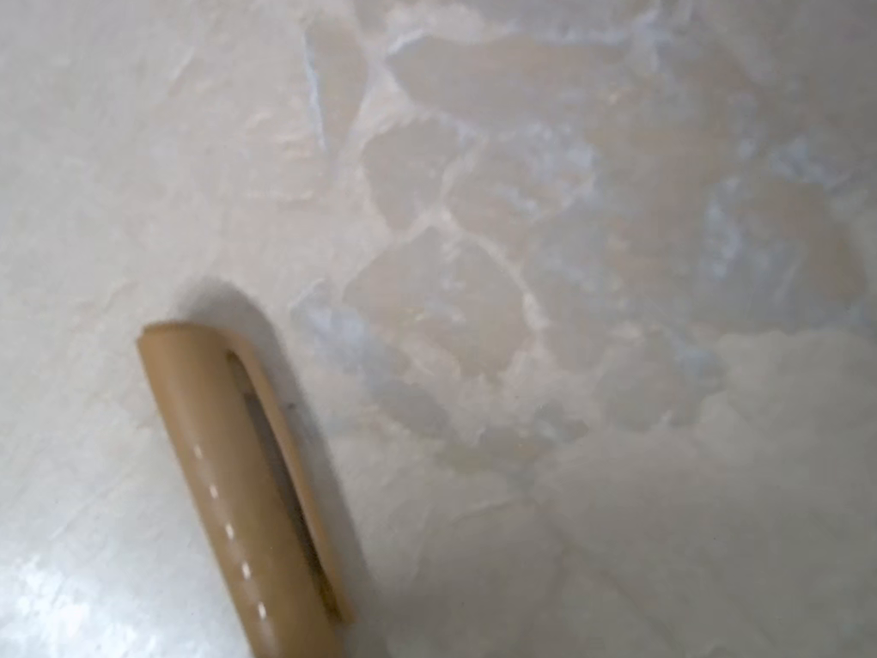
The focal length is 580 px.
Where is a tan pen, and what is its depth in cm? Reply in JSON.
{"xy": [217, 401], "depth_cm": 9.0}
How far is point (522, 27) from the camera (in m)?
0.096
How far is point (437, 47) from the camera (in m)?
0.097
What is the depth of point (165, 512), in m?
0.102
